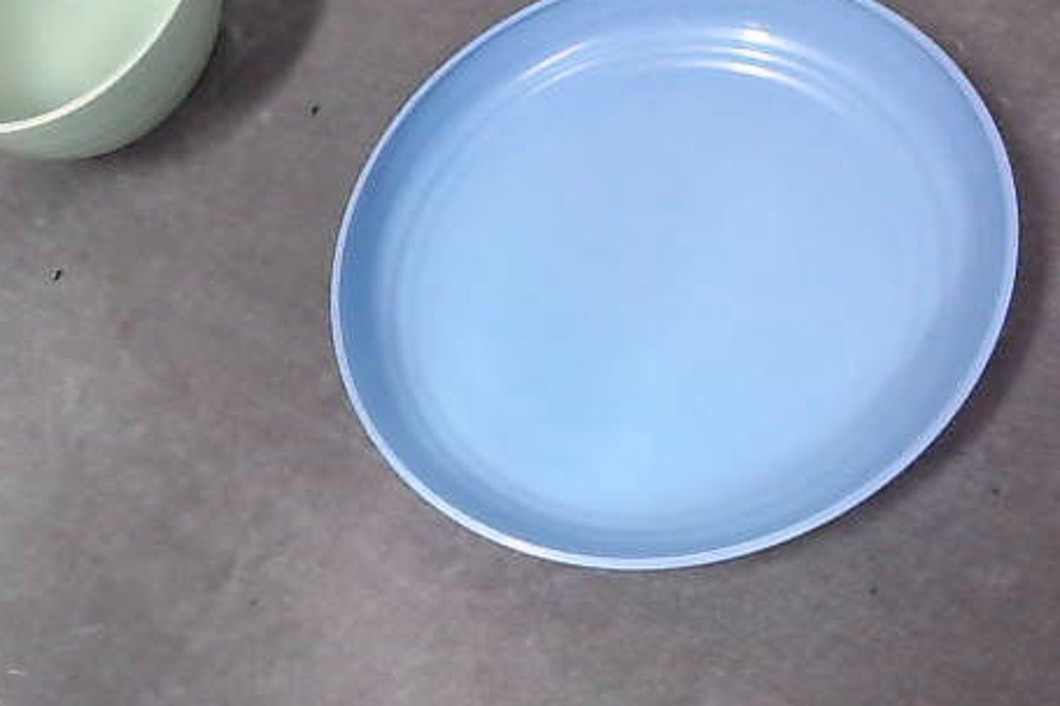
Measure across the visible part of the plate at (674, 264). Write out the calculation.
Physical span ≈ 19.9 cm
Edge pixels: (334, 266), (1019, 266)
Apparent span = 1019 - 334 = 685 px
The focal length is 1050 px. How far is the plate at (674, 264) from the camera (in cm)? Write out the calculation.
Depth = focal length × physical span / apparent span = 1050 × 19.9 / 685 = 30.5 cm
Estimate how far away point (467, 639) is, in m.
0.329
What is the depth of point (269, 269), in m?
0.392
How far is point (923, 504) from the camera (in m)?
0.297
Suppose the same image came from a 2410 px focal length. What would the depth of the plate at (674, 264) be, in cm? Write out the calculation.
Depth = focal length × physical span / apparent span = 2410 × 19.9 / 685 = 70.0 cm
